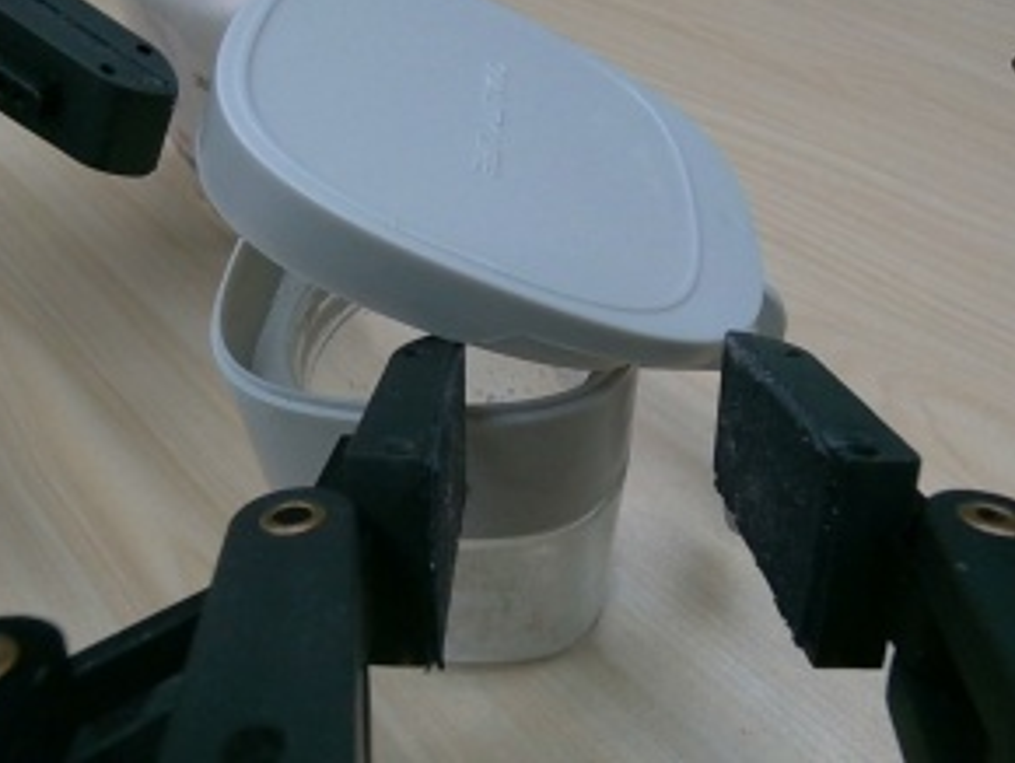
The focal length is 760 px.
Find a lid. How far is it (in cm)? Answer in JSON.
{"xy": [442, 162], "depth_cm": 10.8}
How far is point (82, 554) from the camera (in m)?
0.208
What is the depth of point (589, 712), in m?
0.181
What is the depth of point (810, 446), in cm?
7.3
